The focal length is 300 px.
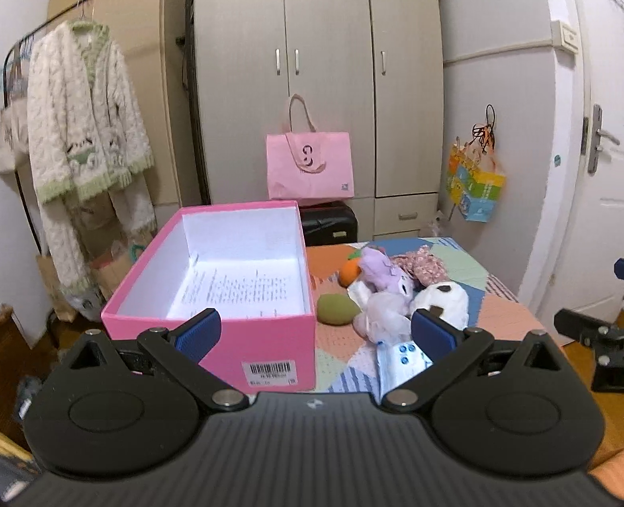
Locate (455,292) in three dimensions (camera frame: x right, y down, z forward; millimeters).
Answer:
(170, 47, 322)

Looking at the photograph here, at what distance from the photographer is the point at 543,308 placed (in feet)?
2.79

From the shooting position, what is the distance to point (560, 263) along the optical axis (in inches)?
29.81

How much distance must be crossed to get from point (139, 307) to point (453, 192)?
1.10 meters

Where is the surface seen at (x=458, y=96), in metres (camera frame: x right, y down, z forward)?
(0.640, -0.675, 1.051)

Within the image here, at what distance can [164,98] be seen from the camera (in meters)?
1.02

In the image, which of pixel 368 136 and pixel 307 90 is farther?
pixel 368 136

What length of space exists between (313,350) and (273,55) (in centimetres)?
108.8

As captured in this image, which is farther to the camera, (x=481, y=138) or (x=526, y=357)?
(x=481, y=138)

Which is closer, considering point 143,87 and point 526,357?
point 526,357

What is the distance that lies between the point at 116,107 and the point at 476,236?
1524mm

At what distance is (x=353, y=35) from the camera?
941 millimetres

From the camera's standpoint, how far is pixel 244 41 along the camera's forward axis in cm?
89.3

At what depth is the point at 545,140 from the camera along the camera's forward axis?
2.046 ft

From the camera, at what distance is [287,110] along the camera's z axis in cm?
105.2

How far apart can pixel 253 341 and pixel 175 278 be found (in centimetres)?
25.5

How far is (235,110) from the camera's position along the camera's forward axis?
1.02 metres

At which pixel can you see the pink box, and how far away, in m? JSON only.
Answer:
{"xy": [229, 275], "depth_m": 0.490}
